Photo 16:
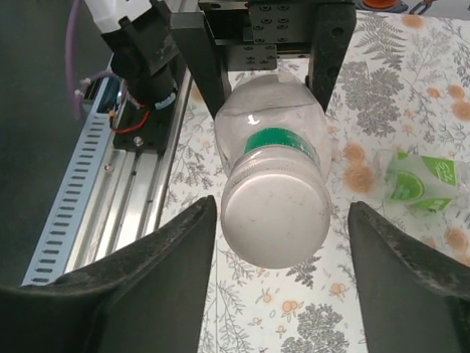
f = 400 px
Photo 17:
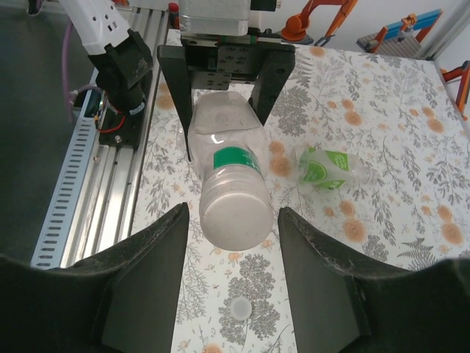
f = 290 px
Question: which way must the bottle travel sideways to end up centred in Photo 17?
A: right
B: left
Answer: B

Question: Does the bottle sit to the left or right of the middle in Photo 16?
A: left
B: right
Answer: B

